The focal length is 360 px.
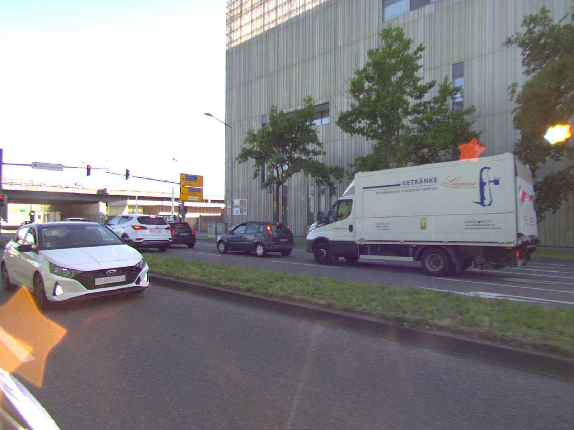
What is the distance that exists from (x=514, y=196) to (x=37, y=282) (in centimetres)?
984

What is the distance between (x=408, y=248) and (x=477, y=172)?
2.85m

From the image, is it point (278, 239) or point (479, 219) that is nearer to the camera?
point (479, 219)

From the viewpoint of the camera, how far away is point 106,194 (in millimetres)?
66622

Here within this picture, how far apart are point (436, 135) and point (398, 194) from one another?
30.5ft

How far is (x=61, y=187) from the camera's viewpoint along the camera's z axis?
6292 centimetres

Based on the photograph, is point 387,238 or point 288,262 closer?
point 387,238

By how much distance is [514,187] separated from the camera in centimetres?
788

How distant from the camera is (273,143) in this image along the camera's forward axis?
2519 cm

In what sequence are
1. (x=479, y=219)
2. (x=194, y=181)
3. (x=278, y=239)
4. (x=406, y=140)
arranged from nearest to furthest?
(x=479, y=219)
(x=278, y=239)
(x=406, y=140)
(x=194, y=181)

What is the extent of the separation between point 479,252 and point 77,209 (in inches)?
3166

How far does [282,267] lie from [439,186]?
5.15m

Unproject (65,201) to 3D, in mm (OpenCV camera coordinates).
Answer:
(-39234, -2365, 65250)

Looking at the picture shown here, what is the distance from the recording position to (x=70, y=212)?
252 ft

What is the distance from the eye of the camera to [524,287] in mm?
7516

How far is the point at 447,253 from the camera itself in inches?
358

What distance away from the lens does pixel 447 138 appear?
1724cm

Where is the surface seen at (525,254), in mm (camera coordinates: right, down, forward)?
(5437, 885, 7944)

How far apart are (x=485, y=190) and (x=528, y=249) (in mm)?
2220

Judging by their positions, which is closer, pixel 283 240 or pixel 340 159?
pixel 283 240

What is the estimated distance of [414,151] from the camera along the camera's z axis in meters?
19.3

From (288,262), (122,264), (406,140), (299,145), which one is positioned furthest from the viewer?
(299,145)

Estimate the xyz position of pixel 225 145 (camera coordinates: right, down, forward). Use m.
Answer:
(-7.33, -8.10, 43.07)
